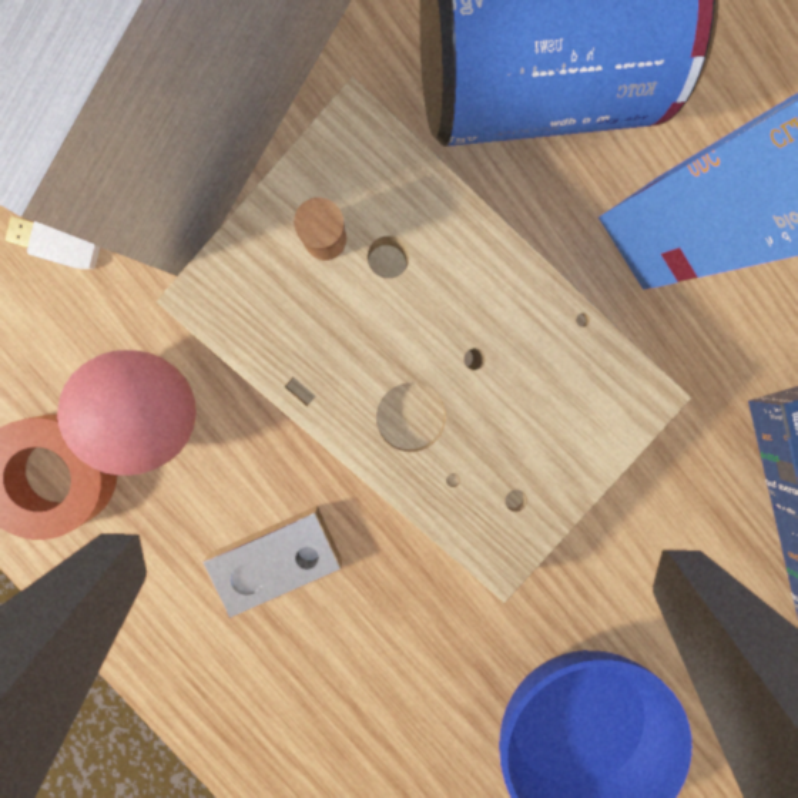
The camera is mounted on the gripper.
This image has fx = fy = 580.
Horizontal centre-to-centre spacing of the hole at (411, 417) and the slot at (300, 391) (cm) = 5
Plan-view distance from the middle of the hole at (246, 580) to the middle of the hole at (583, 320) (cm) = 21
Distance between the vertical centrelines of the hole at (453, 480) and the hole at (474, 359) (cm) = 6
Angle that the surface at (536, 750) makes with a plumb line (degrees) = 90
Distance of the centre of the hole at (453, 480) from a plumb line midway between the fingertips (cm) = 4
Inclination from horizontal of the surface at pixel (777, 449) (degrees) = 90
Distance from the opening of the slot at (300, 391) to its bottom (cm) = 1
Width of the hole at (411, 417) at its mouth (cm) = 3
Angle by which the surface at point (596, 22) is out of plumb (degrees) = 75
